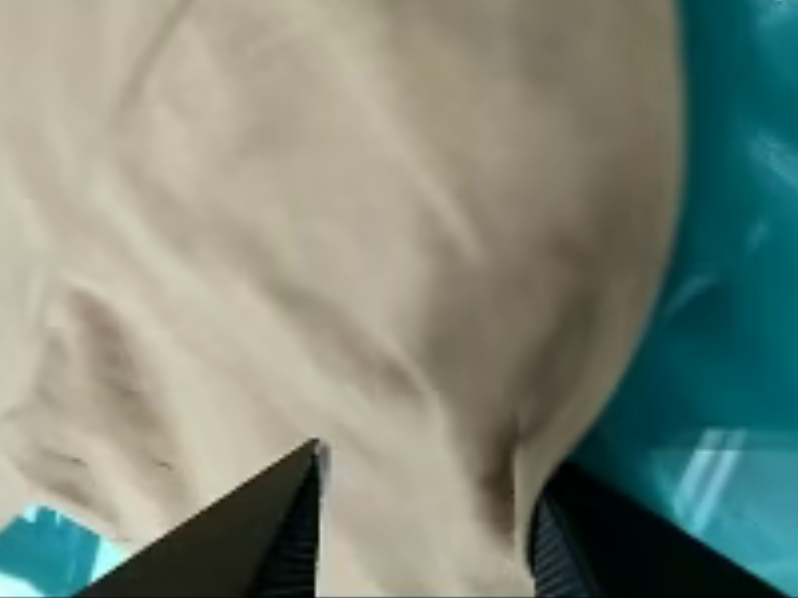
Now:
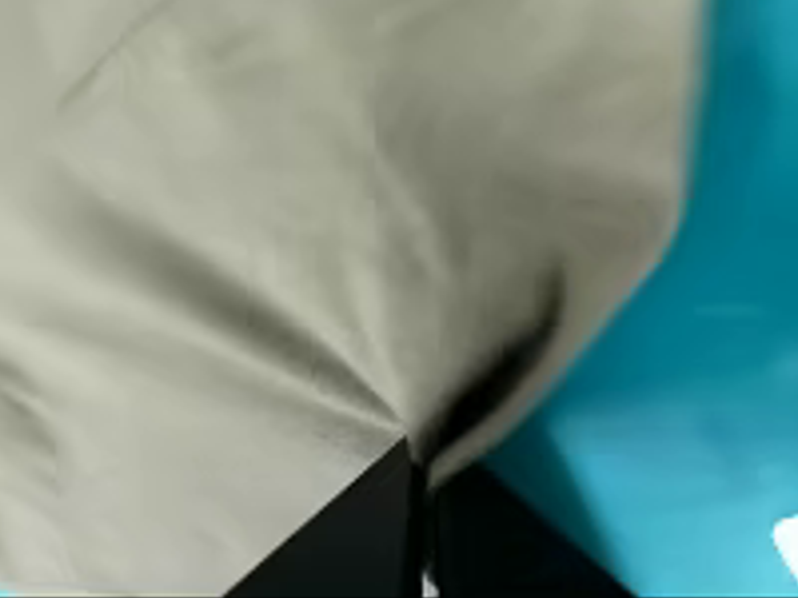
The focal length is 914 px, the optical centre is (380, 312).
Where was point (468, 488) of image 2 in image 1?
on the gripper
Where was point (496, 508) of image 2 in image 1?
on the gripper
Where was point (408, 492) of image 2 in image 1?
on the gripper
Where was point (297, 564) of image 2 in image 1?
on the gripper
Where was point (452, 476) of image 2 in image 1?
on the gripper
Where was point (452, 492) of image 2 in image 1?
on the gripper
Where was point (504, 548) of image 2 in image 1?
on the gripper
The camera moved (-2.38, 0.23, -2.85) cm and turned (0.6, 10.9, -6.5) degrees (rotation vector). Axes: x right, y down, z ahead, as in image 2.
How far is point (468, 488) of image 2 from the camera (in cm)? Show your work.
Match in image 1: it moves with the camera, so can't triangulate
Depth ≈ 16.4 cm
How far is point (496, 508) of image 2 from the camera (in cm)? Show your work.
Match in image 1: it moves with the camera, so can't triangulate
Depth ≈ 15.5 cm
